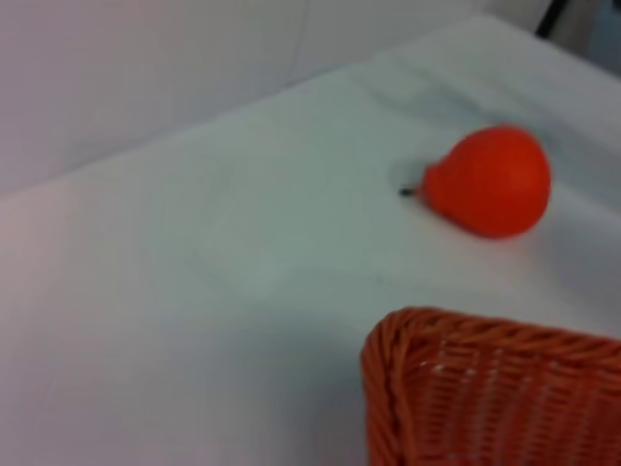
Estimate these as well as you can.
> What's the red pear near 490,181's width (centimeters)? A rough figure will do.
roughly 8cm
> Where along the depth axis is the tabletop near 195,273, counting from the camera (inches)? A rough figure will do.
roughly 15in
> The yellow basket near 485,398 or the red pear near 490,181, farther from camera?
the red pear
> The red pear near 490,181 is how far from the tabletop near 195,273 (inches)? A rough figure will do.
roughly 9in
